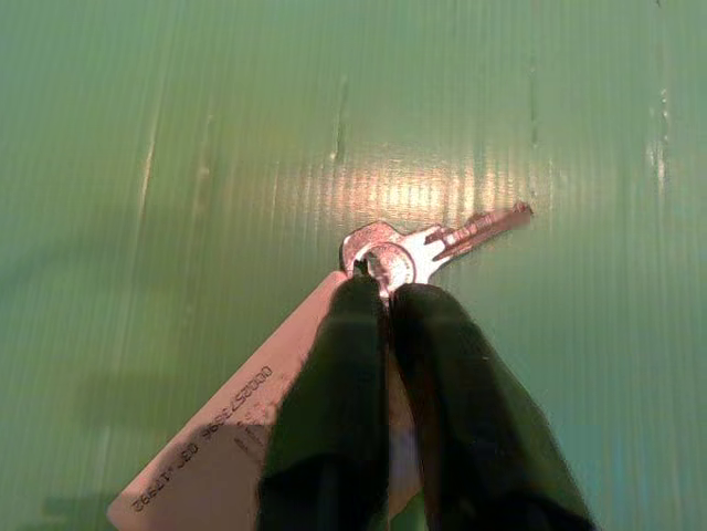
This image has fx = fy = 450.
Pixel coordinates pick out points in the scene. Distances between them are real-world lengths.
**Question:** Tell me how far it is between the spot at (261, 436) and the spot at (671, 443). Tell me briefly.
**Answer:** Around 4.0 inches.

**Question:** If I'm looking through this camera, how far away is the spot at (182, 408)? Tell me briefly.
**Answer:** The spot at (182, 408) sits about 4.4 inches away.

**Question:** i need the depth for the spot at (228, 267)
Tell me briefly.
**Answer:** Roughly 4.7 inches from the viewpoint.

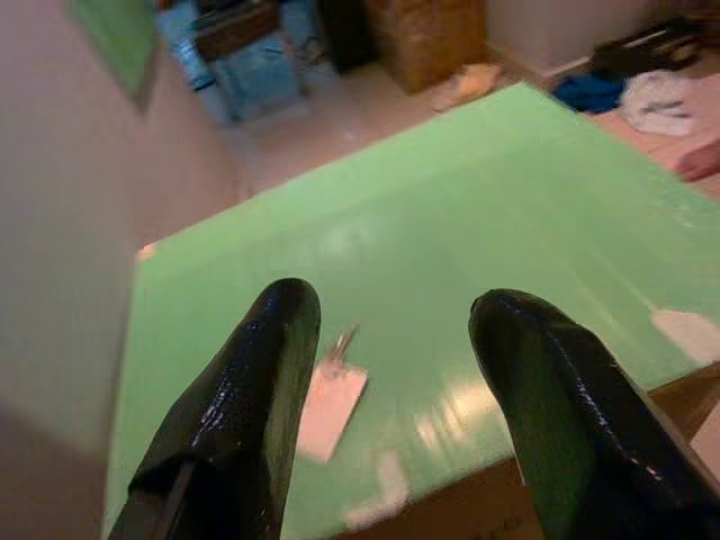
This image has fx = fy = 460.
**Question:** Tell me how far it is between the spot at (246, 388) and the spot at (161, 284). Tell me briefly.
**Answer:** Around 22.2 inches.

**Question:** If I'm looking through this camera, how far away is the spot at (161, 284)? Tell me briefly.
**Answer:** The spot at (161, 284) sits about 22.7 inches away.

**Question:** i need the depth for the spot at (509, 155)
Tell me briefly.
**Answer:** Roughly 21.4 inches from the viewpoint.

